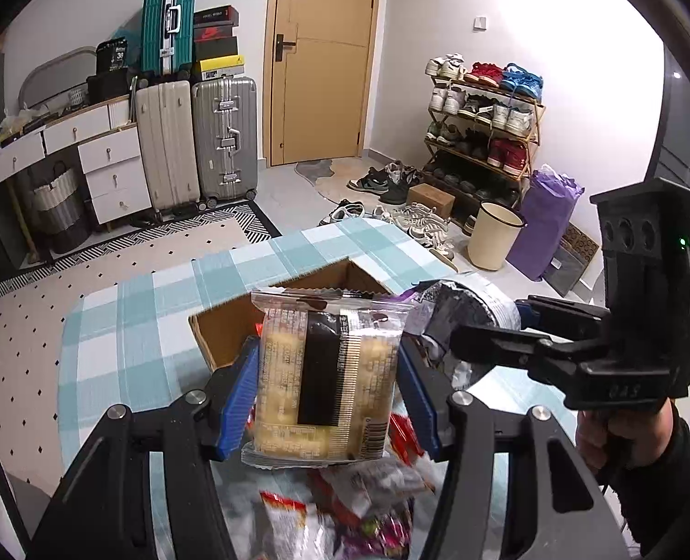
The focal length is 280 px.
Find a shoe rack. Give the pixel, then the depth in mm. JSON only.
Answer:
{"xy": [484, 124], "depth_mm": 1298}

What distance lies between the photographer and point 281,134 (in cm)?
210.9

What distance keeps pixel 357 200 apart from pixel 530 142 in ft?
3.989

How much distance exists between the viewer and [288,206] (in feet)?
5.551

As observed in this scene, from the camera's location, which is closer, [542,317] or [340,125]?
[542,317]

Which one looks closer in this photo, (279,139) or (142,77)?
(142,77)

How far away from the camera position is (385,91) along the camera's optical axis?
2234mm

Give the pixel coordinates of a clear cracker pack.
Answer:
(323, 376)

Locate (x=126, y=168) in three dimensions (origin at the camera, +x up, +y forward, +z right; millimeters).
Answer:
(604, 1110, -1189)

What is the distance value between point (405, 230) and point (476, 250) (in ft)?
1.392

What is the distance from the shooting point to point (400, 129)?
7.454 feet

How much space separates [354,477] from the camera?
0.704 feet

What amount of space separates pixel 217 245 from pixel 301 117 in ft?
4.875

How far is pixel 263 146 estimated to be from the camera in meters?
2.088

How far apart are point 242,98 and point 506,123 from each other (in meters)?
1.474

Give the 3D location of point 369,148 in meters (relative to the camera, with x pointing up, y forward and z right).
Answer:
(1.351, 2.692, 0.268)

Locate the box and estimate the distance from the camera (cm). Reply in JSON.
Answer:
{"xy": [226, 330], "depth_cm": 31.8}

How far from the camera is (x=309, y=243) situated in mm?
598

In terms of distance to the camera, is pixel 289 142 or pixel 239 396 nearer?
pixel 239 396

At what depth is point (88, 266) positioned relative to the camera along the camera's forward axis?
1055 millimetres

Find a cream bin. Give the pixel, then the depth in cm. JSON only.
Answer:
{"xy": [493, 239], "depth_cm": 132.6}
